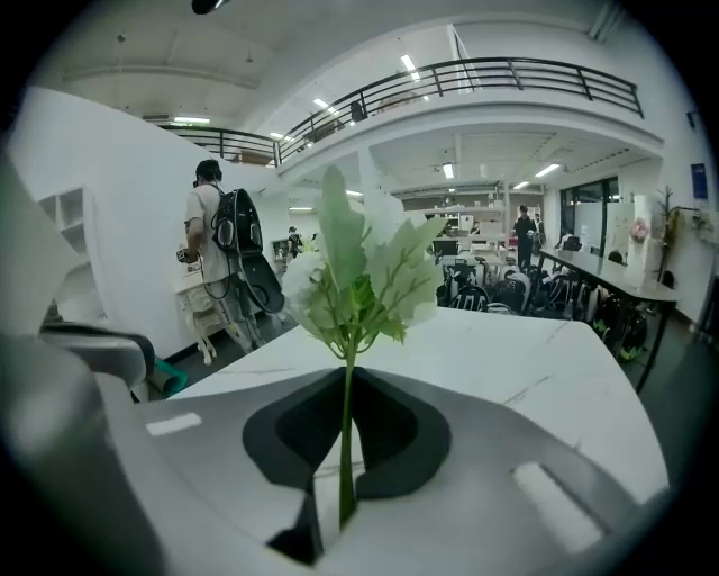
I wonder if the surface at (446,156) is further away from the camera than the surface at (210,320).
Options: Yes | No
Yes
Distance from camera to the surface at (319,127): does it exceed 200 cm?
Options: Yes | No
Yes
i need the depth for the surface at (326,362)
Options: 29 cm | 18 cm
29 cm
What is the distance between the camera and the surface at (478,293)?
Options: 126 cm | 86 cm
126 cm
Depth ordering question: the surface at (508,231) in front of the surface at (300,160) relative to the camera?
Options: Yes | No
Yes
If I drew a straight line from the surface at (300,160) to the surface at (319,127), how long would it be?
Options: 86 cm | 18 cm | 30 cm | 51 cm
86 cm
